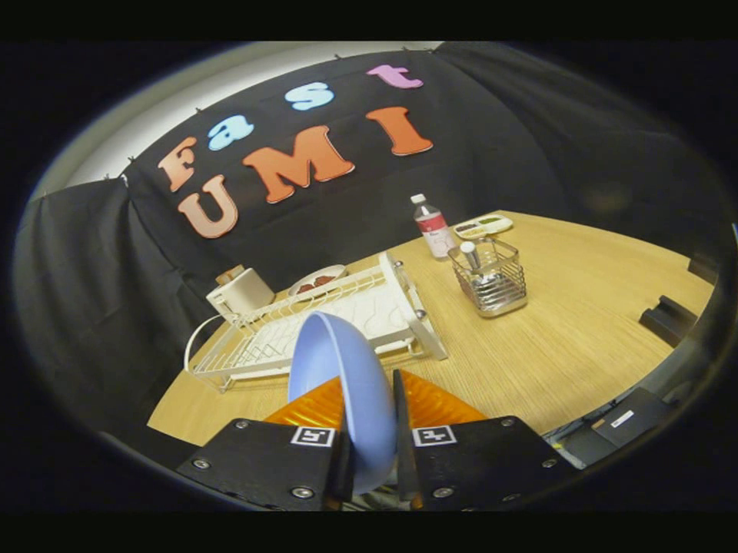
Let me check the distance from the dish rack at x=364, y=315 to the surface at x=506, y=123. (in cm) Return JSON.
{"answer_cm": 94.2}
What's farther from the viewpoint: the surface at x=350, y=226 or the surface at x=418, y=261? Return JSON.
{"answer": "surface at x=350, y=226"}
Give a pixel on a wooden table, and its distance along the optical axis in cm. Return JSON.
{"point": [562, 338], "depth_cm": 20.4}
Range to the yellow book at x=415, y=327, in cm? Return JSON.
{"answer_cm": null}
